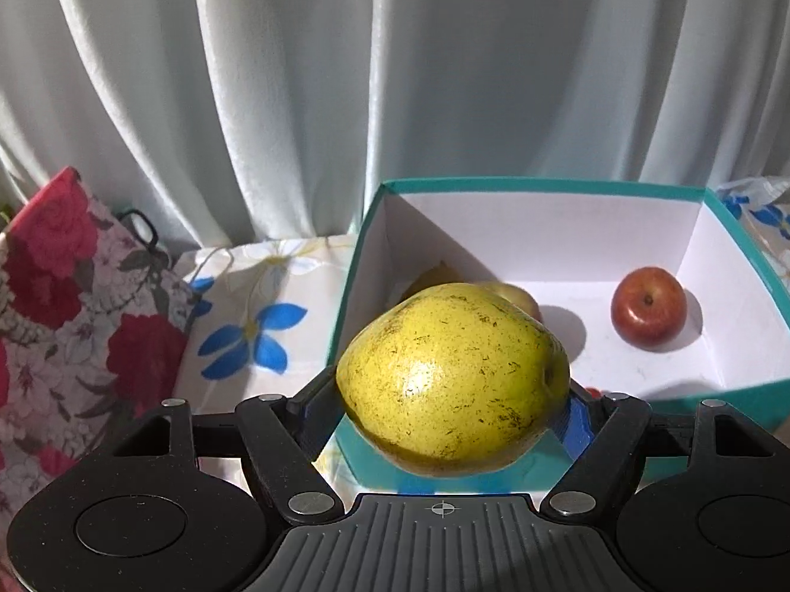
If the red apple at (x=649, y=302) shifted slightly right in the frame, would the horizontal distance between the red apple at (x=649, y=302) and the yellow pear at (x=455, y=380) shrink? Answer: no
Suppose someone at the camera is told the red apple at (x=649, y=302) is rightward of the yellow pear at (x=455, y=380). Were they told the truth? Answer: yes
